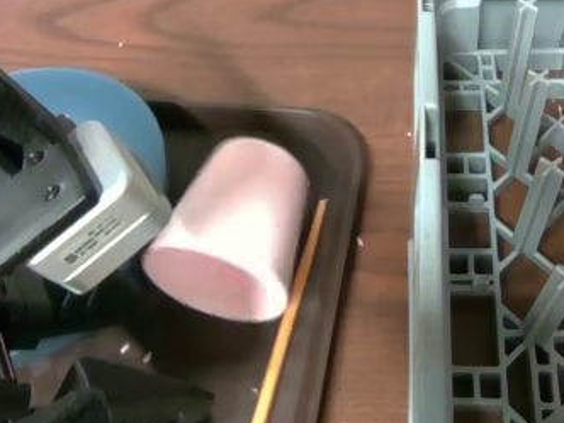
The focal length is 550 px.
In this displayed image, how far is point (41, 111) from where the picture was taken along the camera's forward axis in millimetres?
190

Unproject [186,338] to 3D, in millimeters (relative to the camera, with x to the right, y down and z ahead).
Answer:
(-53, 73, 323)

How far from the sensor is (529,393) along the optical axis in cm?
25.3

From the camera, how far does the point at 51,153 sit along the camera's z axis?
183mm

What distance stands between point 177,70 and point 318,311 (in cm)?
23.2

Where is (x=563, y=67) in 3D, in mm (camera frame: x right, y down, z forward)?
(193, -100, 355)

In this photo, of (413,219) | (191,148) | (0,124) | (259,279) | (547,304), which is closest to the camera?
(0,124)

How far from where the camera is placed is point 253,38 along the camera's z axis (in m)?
0.445

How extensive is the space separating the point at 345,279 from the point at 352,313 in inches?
0.85

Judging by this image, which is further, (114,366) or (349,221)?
(349,221)

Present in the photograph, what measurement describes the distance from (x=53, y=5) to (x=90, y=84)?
0.582 feet

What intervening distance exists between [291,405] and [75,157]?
17.5 centimetres

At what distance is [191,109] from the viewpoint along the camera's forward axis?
1.333 feet

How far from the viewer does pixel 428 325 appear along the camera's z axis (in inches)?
7.79

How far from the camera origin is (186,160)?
393mm

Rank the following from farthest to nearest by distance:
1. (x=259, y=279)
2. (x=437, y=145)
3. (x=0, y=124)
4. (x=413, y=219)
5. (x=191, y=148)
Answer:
(x=191, y=148) → (x=413, y=219) → (x=259, y=279) → (x=437, y=145) → (x=0, y=124)

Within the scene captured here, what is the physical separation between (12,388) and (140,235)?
0.189 ft

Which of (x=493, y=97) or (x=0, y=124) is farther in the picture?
(x=493, y=97)

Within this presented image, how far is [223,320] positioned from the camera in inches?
12.76

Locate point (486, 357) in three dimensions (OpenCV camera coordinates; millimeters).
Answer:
(106, 75, 269)

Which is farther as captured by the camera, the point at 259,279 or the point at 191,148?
the point at 191,148

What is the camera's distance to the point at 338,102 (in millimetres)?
394

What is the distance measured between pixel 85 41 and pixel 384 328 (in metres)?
0.345
